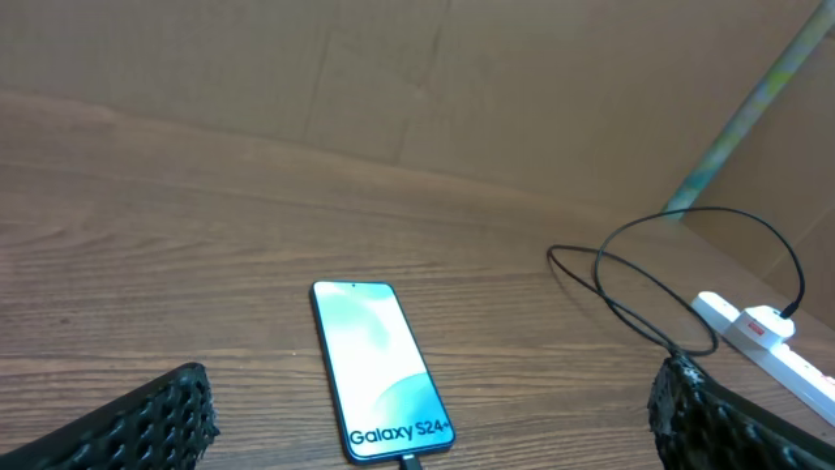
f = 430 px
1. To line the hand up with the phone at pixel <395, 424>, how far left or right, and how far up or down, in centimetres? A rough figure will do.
Left by 1 cm; down by 16 cm
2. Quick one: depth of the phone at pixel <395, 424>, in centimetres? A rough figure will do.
27 cm
